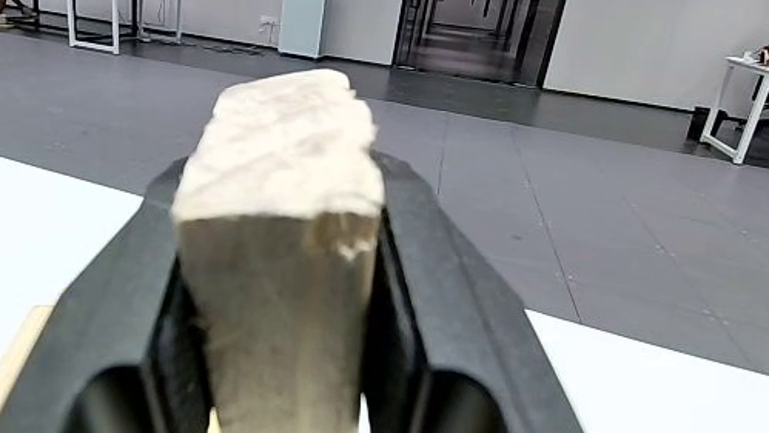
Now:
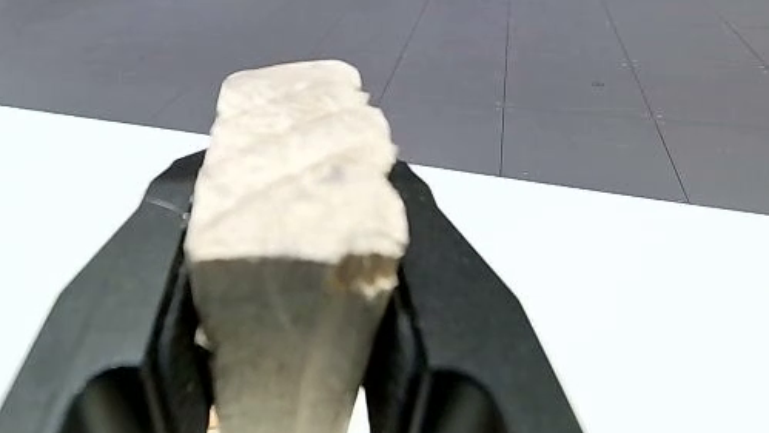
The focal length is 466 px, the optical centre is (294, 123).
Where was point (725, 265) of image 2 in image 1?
[632, 393]
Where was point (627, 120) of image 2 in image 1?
[542, 276]
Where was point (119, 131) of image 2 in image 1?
[69, 186]
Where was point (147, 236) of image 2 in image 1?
on the gripper
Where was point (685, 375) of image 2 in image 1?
out of view
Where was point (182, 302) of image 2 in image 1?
on the gripper
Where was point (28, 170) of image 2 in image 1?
out of view
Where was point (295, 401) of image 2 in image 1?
on the gripper
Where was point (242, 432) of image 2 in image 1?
on the gripper
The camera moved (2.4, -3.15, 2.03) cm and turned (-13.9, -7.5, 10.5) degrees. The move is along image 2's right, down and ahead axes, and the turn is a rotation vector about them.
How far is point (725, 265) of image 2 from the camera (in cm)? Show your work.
Match in image 1: (632, 393)
Lens distortion: small
Corrected for the turn = (632, 393) rotated by (13.9, 7.5, -10.5) degrees = (733, 210)
Shift in y = 210 - 265 = -55 px
Pixels from centre = 210 - 123 = 87 px
Depth = (focal length · move down - pixels from centre · move ahead) / shift = (466 · (-3.15) - 87 · 2.03) / (-55) = (-1467.9 - 176.61) / (-55) = -1644.51 / (-55) = 29.9 cm
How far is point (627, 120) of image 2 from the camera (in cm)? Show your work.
Match in image 1: (542, 276)
Lens distortion: small
Corrected for the turn = (542, 276) rotated by (13.9, 7.5, -10.5) degrees = (630, 111)
Shift in y = 111 - 120 = -9 px, too small to triangulate
Depth by eye ≈ 142.9 cm
